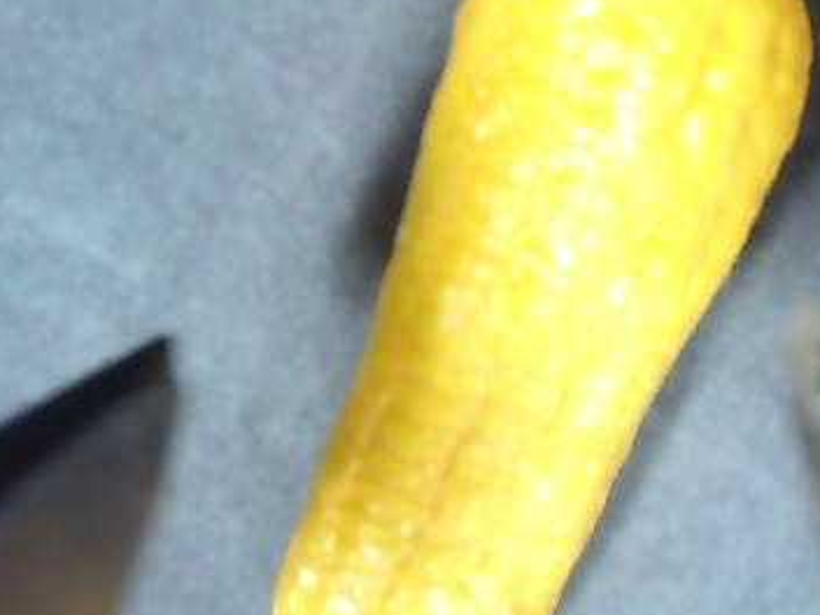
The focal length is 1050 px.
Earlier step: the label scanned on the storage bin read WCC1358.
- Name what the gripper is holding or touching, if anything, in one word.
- Nothing
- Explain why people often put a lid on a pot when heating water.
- A lid traps heat and steam, so the water boils faster and uses less energy.
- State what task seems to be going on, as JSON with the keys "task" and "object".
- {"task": "probably approaching to pick up", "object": "yellow corn"}
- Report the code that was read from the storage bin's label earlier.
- The storage bin's label read WCC1358.
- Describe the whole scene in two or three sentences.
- A yellow ear of corn, possibly a toy, lies diagonally on a blue-grey surface. A dark, pointed shape that looks like a gripper finger comes in from the lower left. A blurry, pale object is just visible at the right edge.
